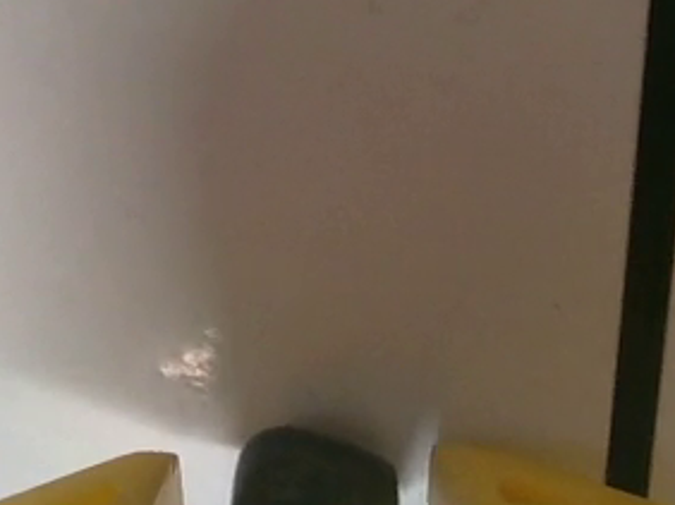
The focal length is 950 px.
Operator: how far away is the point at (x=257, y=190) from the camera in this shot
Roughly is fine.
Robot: Roughly 9 centimeters.
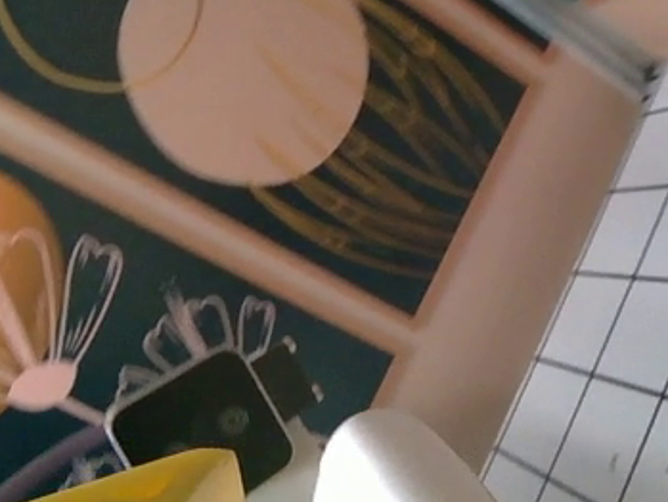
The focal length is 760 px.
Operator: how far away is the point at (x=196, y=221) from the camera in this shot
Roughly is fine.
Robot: Roughly 77 centimeters.
